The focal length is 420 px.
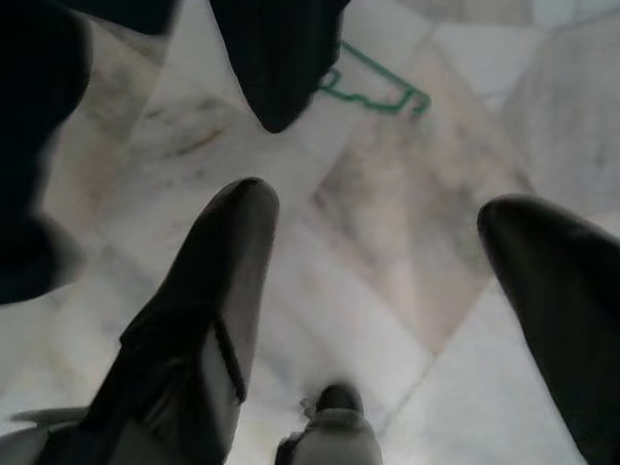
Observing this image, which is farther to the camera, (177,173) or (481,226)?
(177,173)

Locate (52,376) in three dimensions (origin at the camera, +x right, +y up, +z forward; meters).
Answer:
(-0.408, -0.228, 0.662)

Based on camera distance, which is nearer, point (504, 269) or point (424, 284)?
point (504, 269)

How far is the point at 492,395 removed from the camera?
2.016 feet

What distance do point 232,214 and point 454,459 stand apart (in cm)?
68.2

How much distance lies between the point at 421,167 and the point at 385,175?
0.192 ft

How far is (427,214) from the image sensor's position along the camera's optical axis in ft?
2.149

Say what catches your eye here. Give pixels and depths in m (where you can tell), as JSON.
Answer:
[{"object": "marble floor", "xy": [416, 196], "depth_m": 0.659}, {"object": "green hanger", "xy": [372, 88]}]

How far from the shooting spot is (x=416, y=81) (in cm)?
68.1

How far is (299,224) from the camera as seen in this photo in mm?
663

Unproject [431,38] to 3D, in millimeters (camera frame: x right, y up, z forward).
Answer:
(204, 324, 690)

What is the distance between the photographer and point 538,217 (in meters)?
0.082

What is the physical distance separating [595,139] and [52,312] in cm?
91.7

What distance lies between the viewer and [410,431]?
61.8 cm

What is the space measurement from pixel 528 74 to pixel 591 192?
21.7 cm

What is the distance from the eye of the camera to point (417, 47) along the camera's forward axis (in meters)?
0.689

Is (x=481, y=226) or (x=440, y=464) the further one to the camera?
(x=440, y=464)

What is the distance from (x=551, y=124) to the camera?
0.665 meters
